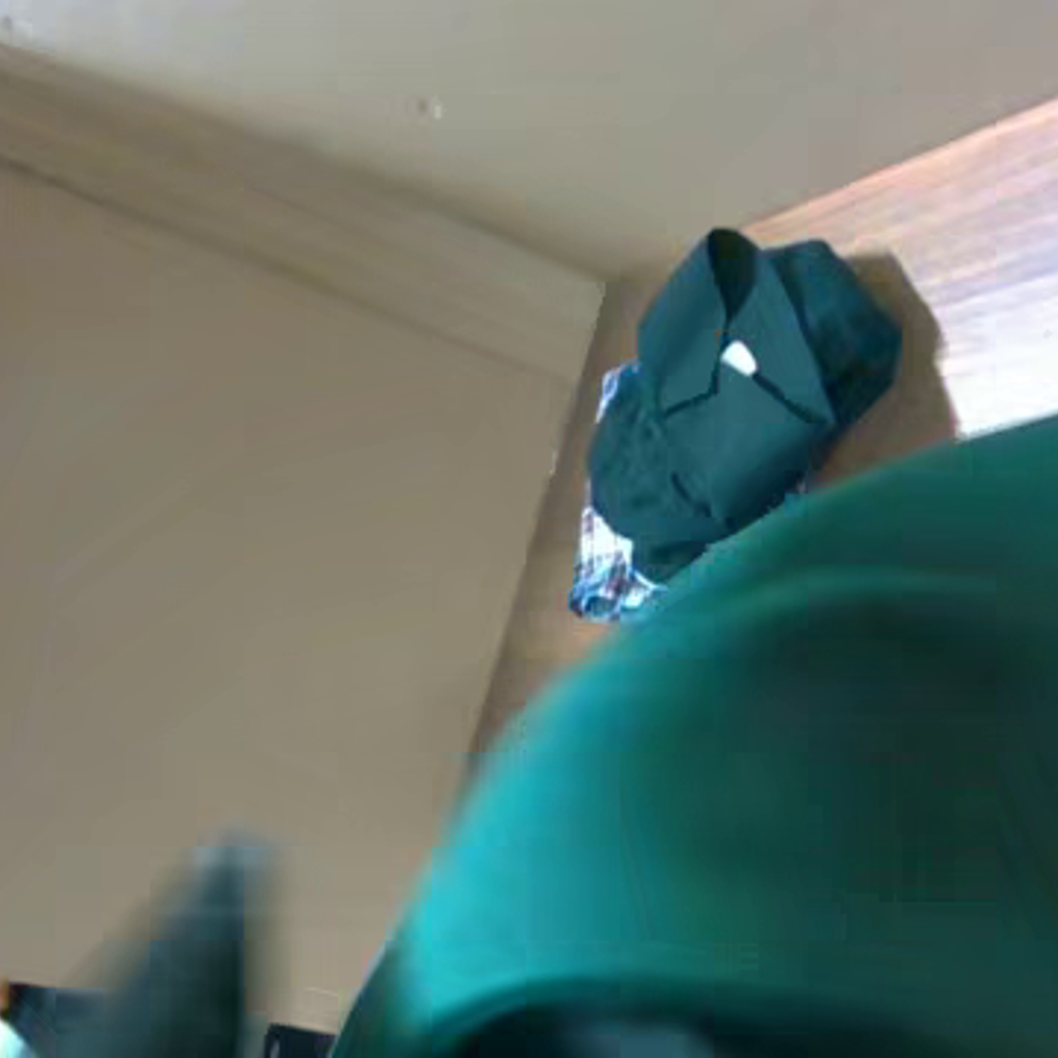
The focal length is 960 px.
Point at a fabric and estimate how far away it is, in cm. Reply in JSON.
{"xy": [715, 436], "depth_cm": 55.6}
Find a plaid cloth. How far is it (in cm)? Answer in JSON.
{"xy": [612, 589], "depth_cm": 67.8}
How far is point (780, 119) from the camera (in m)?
0.586
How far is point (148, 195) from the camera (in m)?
0.837
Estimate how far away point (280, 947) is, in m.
0.905
